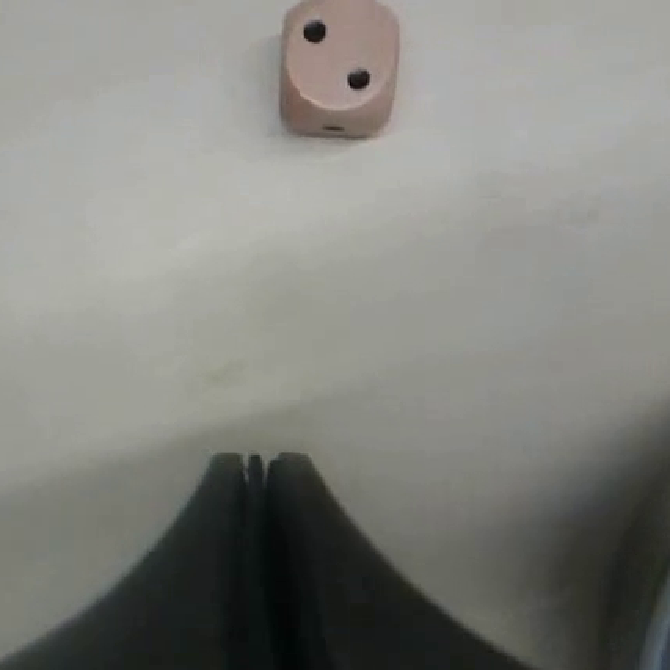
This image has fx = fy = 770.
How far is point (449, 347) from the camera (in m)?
0.225
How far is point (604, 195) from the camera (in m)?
0.221
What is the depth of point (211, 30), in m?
0.223
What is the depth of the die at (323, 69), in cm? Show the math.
Physical size ≈ 2.8 cm
Endpoints: (281, 69), (396, 69)
Size in pixels = 396 − 281 = 115 px
Distance = focal length × physical size ÷ size in pixels = 770 × 2.8 ÷ 115 = 18.7 cm
